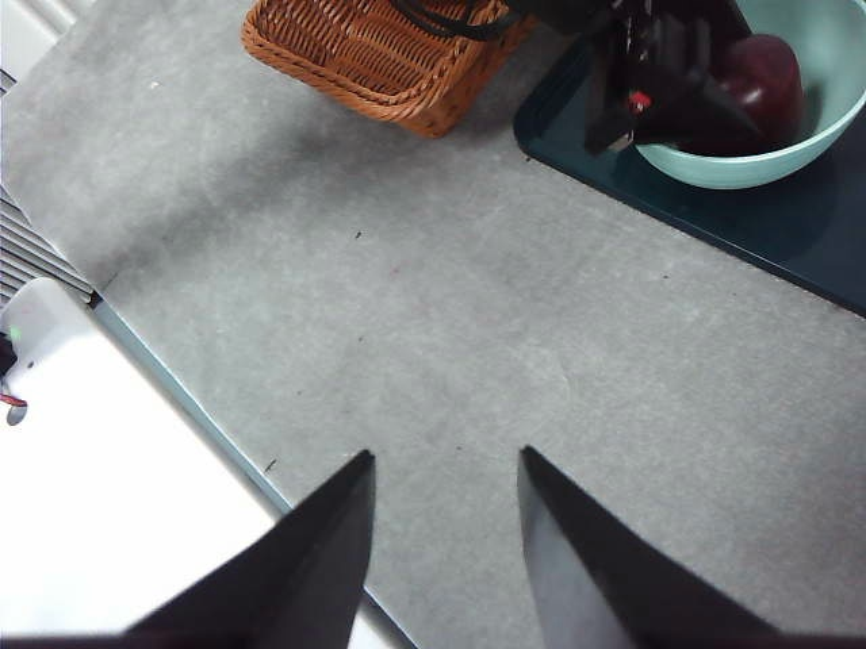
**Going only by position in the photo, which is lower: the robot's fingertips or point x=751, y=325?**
The robot's fingertips

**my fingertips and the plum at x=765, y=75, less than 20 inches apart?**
Yes

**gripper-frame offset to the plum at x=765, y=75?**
5.8 inches to the right, then 3.0 inches up, then 7.9 inches forward

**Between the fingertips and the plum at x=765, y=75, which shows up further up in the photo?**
The plum at x=765, y=75

